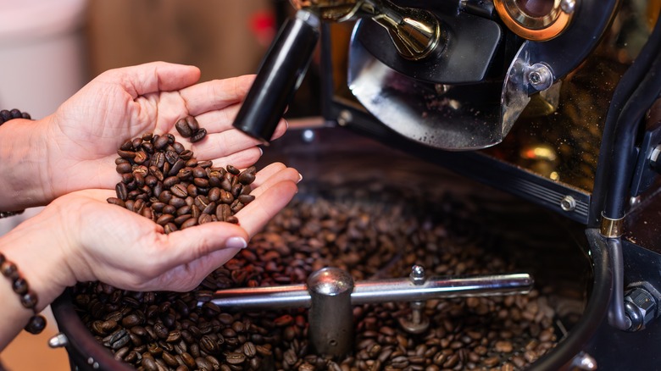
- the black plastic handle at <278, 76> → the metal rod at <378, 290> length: 9 in
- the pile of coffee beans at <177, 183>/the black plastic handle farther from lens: the pile of coffee beans
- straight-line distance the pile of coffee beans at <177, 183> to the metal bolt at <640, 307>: 14 in
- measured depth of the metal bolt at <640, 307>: 29 in
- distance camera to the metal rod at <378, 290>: 32 in
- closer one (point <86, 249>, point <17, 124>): point <86, 249>
